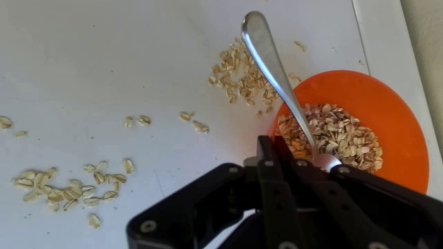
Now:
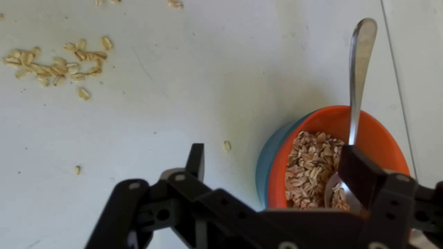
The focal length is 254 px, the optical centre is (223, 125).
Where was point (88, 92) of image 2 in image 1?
[100, 218]
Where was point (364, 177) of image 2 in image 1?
on the gripper
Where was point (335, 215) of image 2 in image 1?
on the gripper
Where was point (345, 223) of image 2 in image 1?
on the gripper
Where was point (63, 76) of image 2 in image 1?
[76, 200]
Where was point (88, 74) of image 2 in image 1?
[103, 199]
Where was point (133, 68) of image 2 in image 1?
[151, 193]
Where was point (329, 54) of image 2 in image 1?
hidden
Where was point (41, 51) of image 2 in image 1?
[57, 172]
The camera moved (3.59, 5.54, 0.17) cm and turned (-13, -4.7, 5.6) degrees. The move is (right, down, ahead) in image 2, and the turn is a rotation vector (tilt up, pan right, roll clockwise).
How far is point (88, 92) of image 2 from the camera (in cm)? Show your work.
Match in image 1: (100, 218)
Lens distortion: small
Corrected for the turn = (100, 218) rotated by (13, 4.7, -5.6) degrees = (137, 164)
Parallax in y = 164 - 92 = 72 px
Pixels from centre = 164 - 125 = 39 px
Depth = (focal length * move down - pixels from centre * move ahead) / parallax = (254 * 5.54 - 39 * 0.17) / 72 = (1407.16 - 6.63) / 72 = 1400.53 / 72 = 19.5 cm
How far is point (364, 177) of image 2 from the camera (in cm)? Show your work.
Match in image 1: it moves with the camera, so can't triangulate
Estimated depth ~ 13.2 cm
